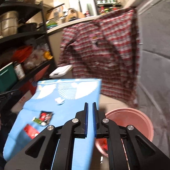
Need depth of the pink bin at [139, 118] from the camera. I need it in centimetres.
29.2 cm.
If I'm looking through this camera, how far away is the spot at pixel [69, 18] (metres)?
0.894 m.
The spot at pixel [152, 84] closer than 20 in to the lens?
Yes.
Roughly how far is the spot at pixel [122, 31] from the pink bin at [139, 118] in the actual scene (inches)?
19.2 in.
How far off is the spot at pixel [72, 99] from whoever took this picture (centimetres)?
42.1 cm.
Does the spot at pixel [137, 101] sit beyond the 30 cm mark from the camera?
Yes.
